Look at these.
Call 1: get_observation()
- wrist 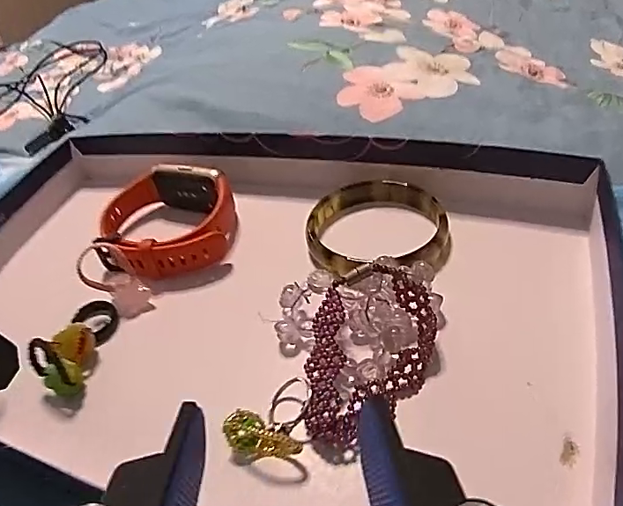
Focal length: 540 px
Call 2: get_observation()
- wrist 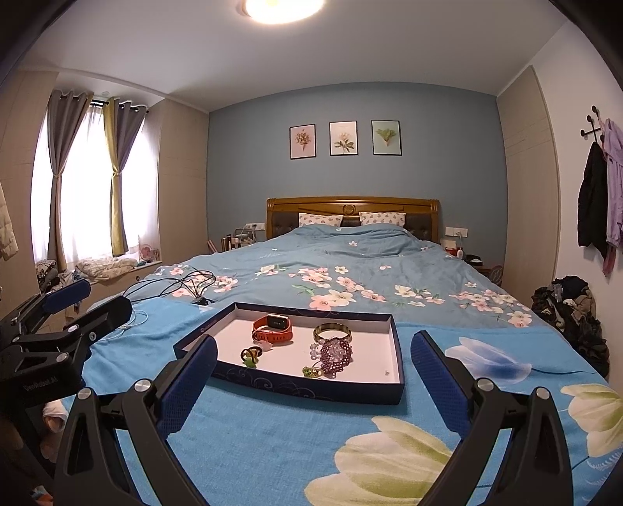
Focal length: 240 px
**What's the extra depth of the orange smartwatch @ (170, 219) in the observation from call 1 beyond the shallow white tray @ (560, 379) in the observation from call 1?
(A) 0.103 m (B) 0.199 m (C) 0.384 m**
A

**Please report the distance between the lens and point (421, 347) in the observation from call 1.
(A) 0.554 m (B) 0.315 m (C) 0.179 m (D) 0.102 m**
C

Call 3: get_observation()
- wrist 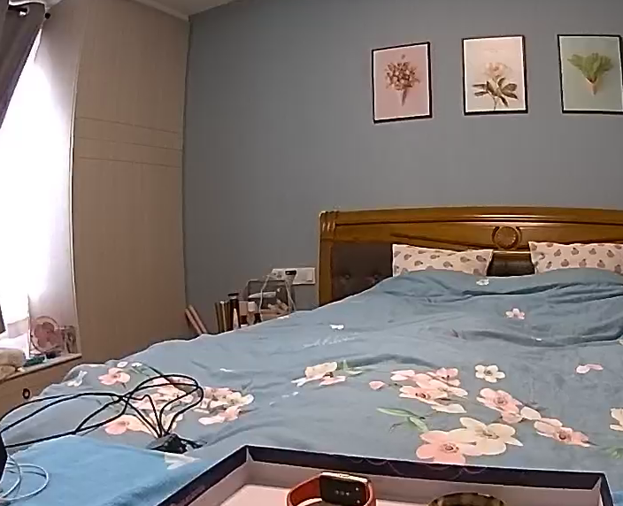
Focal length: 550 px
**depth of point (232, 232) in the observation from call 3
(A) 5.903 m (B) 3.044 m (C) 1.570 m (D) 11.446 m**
B

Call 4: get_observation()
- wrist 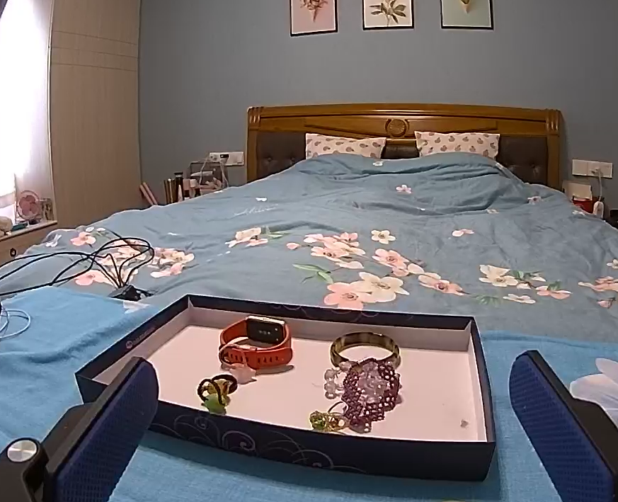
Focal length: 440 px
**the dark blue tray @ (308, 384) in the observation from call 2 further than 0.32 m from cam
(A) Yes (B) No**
B

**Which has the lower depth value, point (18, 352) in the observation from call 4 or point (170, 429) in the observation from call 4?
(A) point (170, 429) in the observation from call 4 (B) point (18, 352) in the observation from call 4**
A

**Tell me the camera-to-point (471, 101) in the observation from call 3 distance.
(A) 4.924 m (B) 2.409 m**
B

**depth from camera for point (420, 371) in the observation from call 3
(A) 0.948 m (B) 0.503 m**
A

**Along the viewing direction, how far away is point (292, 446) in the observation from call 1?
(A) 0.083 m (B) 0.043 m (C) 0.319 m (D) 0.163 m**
D

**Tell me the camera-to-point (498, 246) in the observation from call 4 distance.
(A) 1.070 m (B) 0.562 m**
A

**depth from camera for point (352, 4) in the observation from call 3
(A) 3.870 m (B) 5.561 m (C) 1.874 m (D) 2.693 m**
D

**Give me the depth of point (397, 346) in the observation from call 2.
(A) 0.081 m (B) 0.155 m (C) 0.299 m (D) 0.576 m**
C

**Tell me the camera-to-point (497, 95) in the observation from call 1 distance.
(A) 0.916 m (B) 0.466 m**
B

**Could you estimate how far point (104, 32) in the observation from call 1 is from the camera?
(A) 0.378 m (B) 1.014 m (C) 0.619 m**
B

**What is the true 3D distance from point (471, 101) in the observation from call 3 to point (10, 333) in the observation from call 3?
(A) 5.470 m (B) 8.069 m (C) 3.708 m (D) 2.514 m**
D

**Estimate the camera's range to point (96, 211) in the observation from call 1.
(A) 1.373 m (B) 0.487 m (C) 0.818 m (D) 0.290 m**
D

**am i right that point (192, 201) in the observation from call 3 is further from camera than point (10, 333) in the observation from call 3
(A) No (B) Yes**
B

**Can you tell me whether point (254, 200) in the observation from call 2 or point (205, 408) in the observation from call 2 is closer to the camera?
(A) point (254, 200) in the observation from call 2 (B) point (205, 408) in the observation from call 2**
B

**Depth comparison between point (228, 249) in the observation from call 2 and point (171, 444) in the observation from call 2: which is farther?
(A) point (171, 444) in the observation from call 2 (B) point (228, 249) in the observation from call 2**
B

